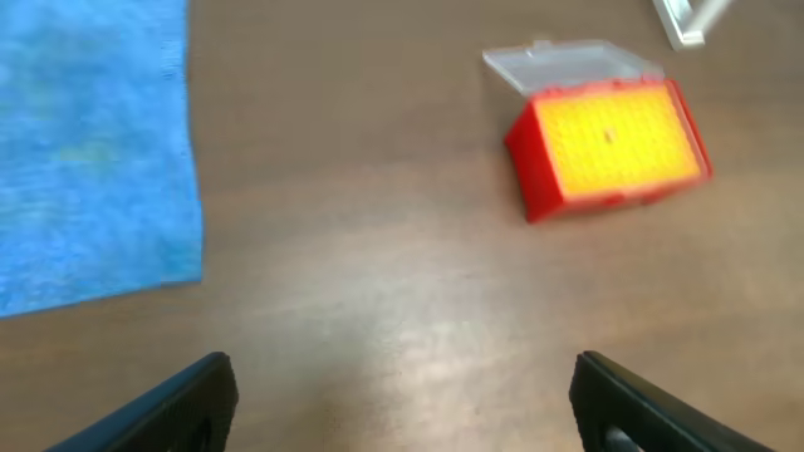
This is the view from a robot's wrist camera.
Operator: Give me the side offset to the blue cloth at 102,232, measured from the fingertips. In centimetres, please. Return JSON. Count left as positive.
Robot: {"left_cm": 22.1}
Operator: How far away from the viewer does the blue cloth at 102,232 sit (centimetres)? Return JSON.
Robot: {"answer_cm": 29.2}
